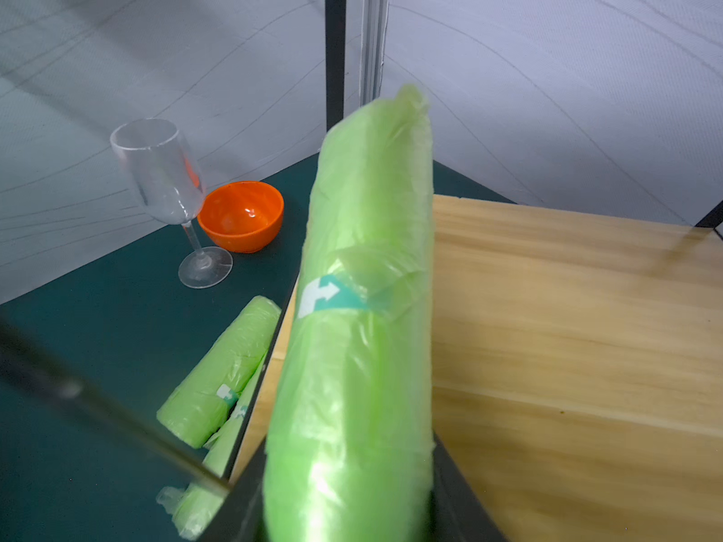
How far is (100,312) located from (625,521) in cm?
48.2

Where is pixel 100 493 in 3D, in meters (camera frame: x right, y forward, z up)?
(-0.222, 0.247, -0.176)

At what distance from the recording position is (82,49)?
1.053 feet

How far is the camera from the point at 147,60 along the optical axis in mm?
368

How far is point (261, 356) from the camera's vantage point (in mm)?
292

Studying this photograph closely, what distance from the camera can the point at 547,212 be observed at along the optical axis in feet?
0.83

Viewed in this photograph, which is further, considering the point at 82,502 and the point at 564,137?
the point at 564,137

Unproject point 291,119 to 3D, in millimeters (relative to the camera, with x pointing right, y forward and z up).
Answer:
(-135, 565, 269)

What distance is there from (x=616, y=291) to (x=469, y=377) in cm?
12.4

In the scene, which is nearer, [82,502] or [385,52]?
[82,502]

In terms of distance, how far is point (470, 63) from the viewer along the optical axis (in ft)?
1.72

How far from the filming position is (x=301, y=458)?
63mm

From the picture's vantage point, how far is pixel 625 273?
21.8cm

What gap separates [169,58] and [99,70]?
83 millimetres

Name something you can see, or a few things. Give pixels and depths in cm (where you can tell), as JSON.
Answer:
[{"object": "lime roll", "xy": [365, 281], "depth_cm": 7.9}, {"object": "clear wine glass", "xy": [159, 179]}, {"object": "shiny orange bowl", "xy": [241, 216], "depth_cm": 46.0}]

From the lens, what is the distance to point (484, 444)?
0.461 ft

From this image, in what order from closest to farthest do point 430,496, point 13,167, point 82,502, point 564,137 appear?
point 430,496, point 82,502, point 13,167, point 564,137

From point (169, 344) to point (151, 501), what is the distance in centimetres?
14.1
